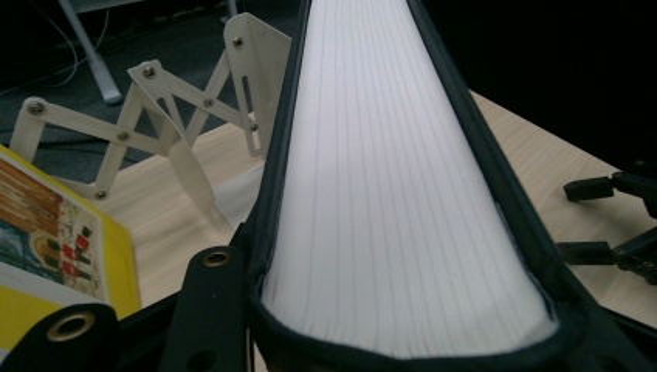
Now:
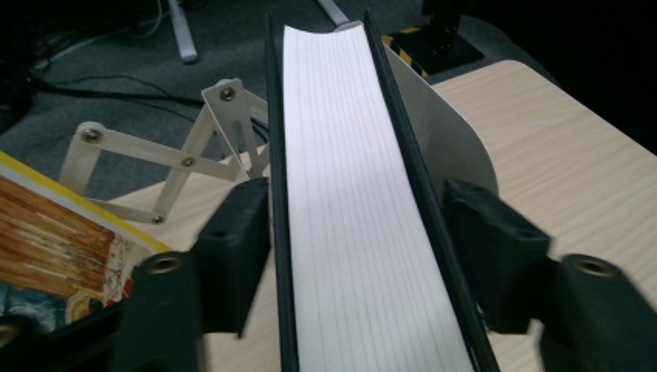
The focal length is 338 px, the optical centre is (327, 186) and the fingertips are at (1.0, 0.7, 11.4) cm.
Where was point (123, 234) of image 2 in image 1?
[70, 200]
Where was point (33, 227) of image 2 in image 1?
out of view
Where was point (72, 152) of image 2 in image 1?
[18, 128]
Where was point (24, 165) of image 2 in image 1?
out of view
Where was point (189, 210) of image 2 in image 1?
[127, 198]
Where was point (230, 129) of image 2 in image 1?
[156, 104]
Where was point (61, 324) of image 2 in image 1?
[28, 249]
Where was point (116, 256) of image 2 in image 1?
[66, 215]
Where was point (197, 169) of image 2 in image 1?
[132, 143]
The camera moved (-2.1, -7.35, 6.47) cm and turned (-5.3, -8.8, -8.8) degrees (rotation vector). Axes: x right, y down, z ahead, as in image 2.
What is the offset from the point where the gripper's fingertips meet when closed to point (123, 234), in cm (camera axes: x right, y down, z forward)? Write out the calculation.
Same point in image 1: (70, 200)
Lens distortion: small
Corrected for the turn = (70, 200) rotated by (5.3, 8.8, 8.8) degrees = (146, 137)
Shift in y = 137 − 234 = -97 px
Pixels from centre = 137 − 186 = -49 px
Depth = (focal length × move down − pixels from centre × move ahead) ÷ shift = (338 × (-7.35) − (-49) × 6.47) ÷ (-97) = (-2484.3 − (-317.03)) ÷ (-97) = -2167.27 ÷ (-97) = 22.3 cm
Right of the camera ≈ -13.6 cm
Down from the camera ≈ 3.3 cm
Offset = (right, down, depth) − fingertips = (-13.6, 3.3, 22.3) − (1.0, 0.7, 11.4) = (-14.6, 2.6, 10.9) cm
Is that point where the fingertips would close? no
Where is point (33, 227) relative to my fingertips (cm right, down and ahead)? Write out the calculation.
Same point in image 1: out of view, so can't triangulate
Depth ≈ 16.0 cm
Right of the camera ≈ -14.1 cm
Down from the camera ≈ 2.0 cm
Offset = (right, down, depth) − fingertips = (-14.1, 2.0, 16.0) − (1.0, 0.7, 11.4) = (-15.1, 1.3, 4.6) cm
Is that point where the fingertips would close? no
